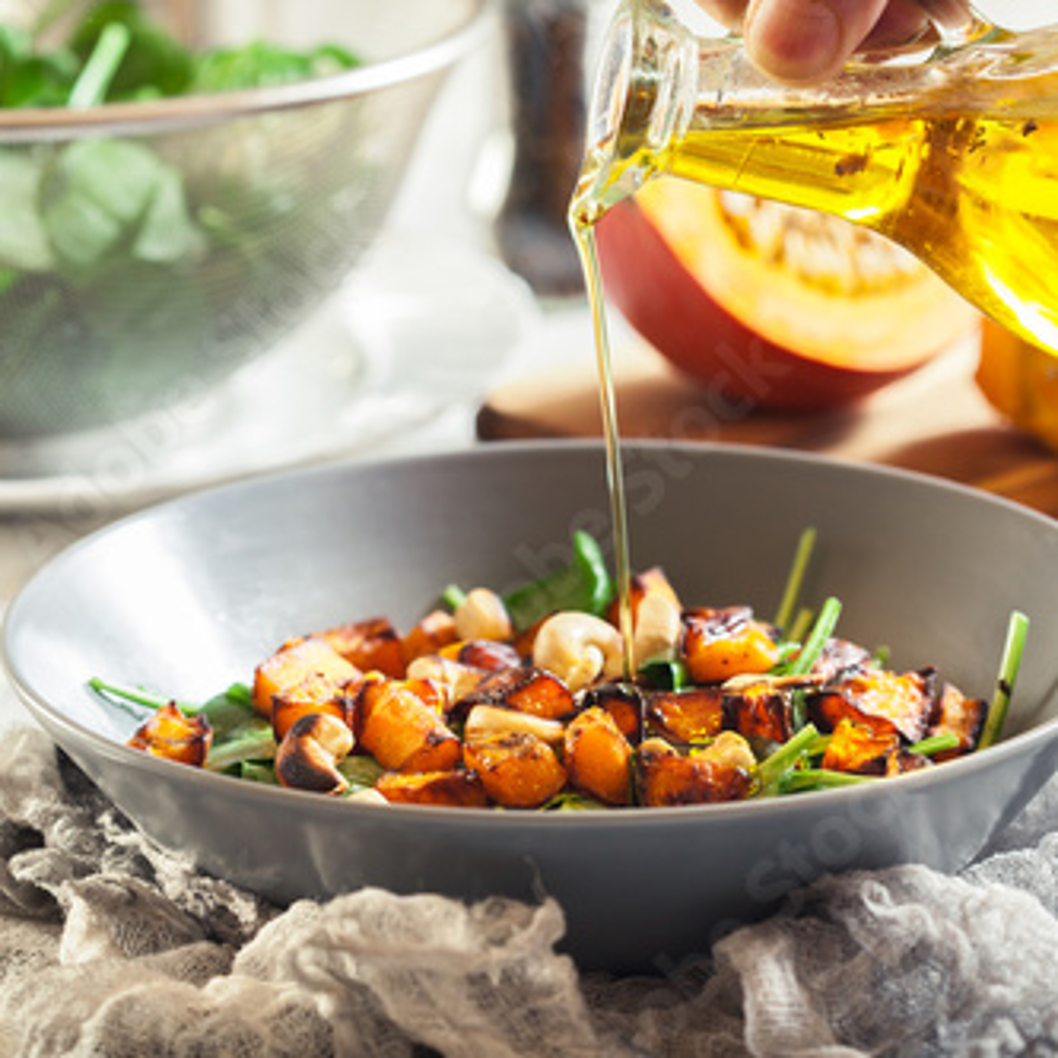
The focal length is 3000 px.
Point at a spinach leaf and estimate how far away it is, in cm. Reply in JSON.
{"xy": [109, 198], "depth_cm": 79.9}
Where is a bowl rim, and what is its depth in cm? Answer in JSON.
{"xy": [570, 821], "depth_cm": 51.3}
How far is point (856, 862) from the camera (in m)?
0.547
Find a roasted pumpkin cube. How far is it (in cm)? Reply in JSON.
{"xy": [875, 703], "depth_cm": 59.5}
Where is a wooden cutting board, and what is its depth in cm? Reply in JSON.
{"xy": [903, 443], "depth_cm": 85.6}
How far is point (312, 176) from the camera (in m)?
0.850
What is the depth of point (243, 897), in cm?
56.3
